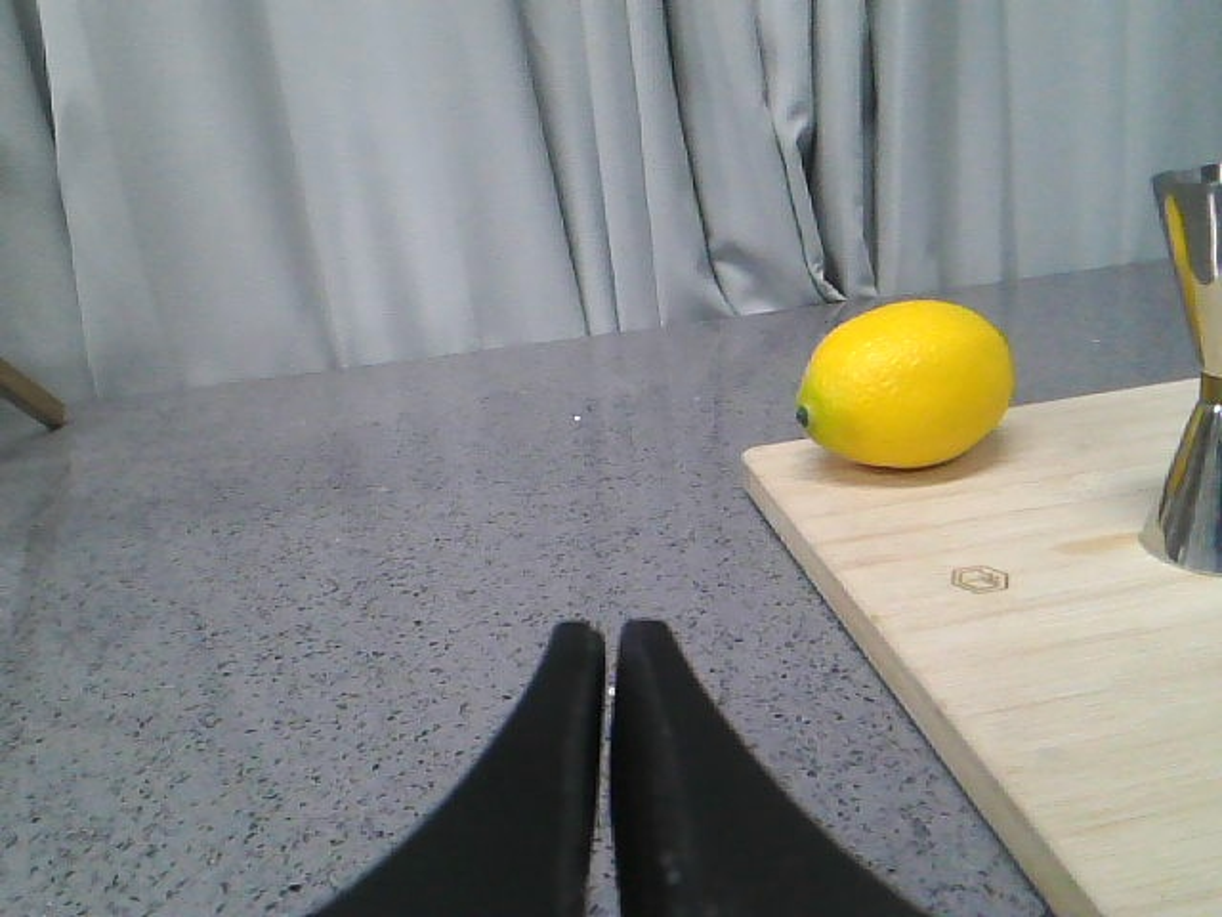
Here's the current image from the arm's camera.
### Seen from the wrist camera, is moving the jigger toward the lemon a move to the right or to the left?
[A] right [B] left
B

### Image question: is the lemon up or down from the jigger?
[A] down [B] up
B

### Quick check: is the lemon more than 7.2 in wide?
[A] No [B] Yes
A

